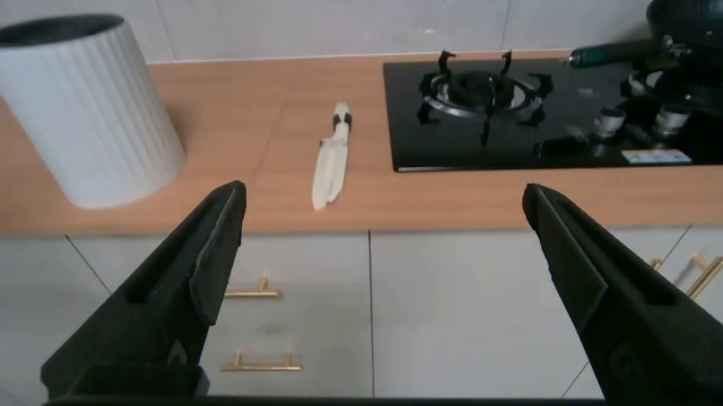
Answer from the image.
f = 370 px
distance between the knife at (331, 169) and the spot at (205, 120)	11.4 in
the black hob at (542, 96) z-depth	26.5 in
camera-to-spot at (78, 193) distance	18.2 in
true distance the black hob at (542, 96) to the holder at (95, 107)	27.1 in
the knife at (331, 169) distance from lens	19.7 in
